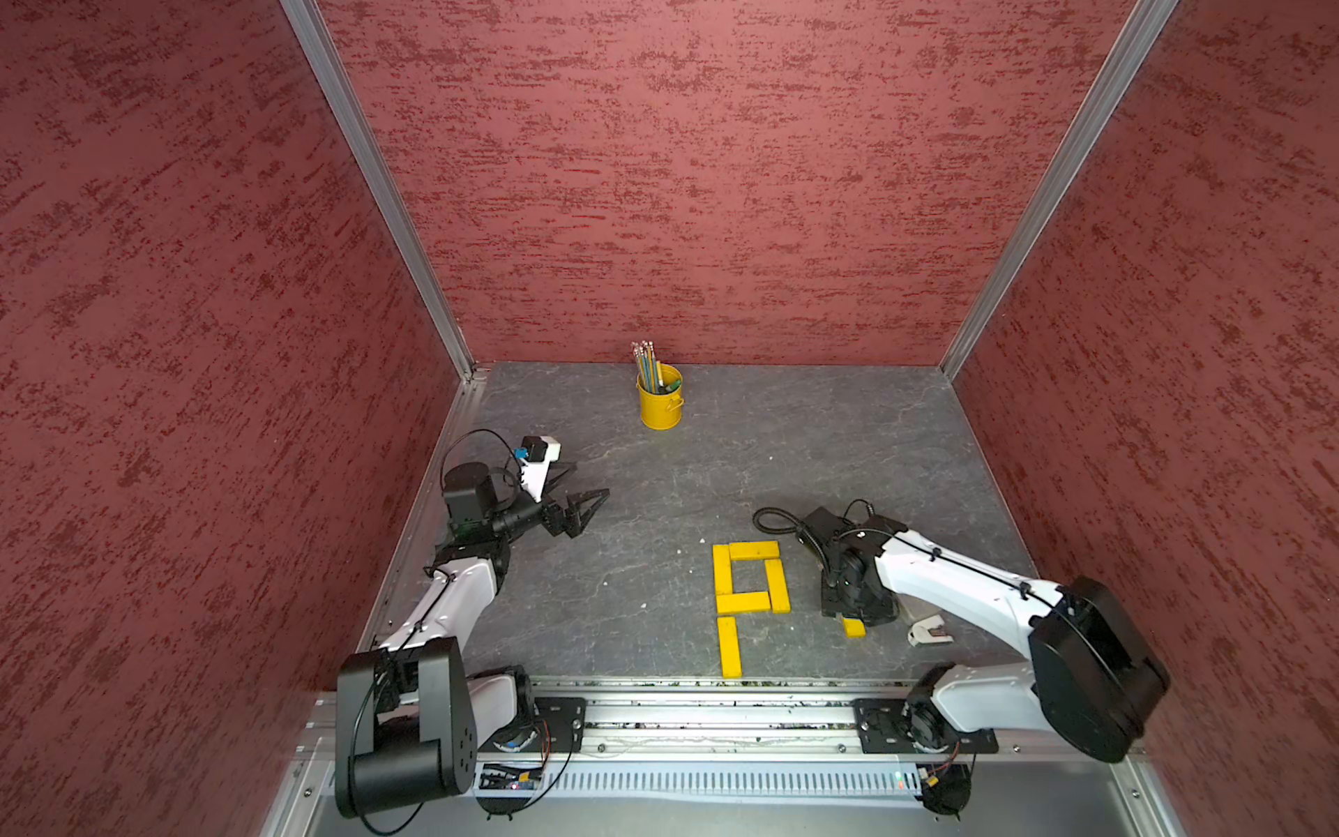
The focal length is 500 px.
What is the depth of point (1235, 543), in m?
0.621
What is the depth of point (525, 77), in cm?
78.2
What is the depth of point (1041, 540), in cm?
95.7
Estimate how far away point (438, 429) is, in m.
1.168
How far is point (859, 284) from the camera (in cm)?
108.2
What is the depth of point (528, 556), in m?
0.924
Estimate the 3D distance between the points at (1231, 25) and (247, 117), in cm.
124.1
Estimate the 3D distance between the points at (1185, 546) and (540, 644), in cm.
94.6
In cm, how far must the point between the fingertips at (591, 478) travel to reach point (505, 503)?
14.3
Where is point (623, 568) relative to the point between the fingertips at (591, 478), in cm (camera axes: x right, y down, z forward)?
4.2, 17.4, 8.7
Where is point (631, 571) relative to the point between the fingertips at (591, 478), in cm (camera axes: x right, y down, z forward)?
5.7, 17.9, 8.7
